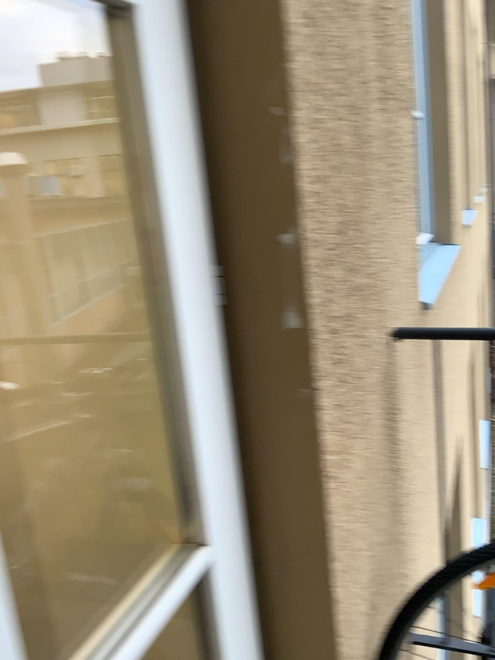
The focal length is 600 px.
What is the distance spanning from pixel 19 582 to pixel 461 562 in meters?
1.03

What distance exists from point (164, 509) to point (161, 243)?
61 centimetres

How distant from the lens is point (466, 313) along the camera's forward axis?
3965mm

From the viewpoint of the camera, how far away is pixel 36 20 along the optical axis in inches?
43.1

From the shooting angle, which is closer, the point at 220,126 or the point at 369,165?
the point at 220,126

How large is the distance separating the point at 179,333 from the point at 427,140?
3.37m

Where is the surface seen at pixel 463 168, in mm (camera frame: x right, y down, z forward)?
(1464, -1091, 3991)

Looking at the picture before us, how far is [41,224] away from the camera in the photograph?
1.20 m

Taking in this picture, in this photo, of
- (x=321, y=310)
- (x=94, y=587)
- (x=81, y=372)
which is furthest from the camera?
(x=94, y=587)

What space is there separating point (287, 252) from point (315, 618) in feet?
2.17

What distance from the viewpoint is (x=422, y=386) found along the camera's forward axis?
2.06m

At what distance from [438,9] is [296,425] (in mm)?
3665

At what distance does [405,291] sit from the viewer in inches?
79.8

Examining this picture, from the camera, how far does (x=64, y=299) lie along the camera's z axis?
4.02 ft

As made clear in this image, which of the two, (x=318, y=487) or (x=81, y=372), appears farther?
(x=81, y=372)

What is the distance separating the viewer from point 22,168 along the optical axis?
1185mm

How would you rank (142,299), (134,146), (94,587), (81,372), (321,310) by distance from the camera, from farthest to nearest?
(94,587)
(81,372)
(321,310)
(142,299)
(134,146)

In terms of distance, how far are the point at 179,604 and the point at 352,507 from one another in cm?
39

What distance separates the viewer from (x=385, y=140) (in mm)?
1711

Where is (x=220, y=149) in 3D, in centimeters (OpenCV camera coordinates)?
(-4, -28, 92)

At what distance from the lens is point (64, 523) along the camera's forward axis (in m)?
1.39

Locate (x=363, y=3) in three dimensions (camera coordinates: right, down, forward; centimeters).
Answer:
(27, -75, 136)

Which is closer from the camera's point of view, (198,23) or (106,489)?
(198,23)
